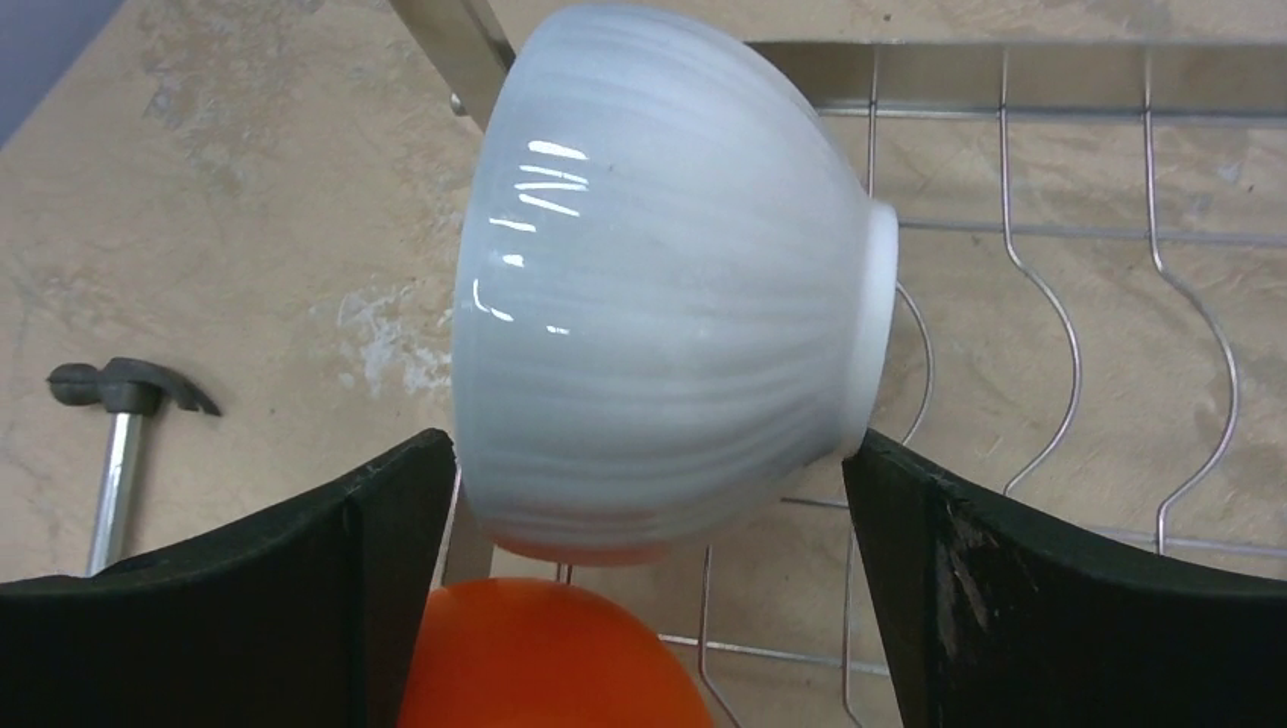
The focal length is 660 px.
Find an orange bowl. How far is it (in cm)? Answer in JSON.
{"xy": [538, 658], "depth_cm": 12.7}
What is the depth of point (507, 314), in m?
0.095
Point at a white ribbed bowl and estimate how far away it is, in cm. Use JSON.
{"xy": [682, 241], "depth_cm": 9.8}
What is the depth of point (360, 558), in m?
0.101
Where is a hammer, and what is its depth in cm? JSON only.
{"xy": [131, 382], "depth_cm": 25.3}
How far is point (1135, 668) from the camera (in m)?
0.061
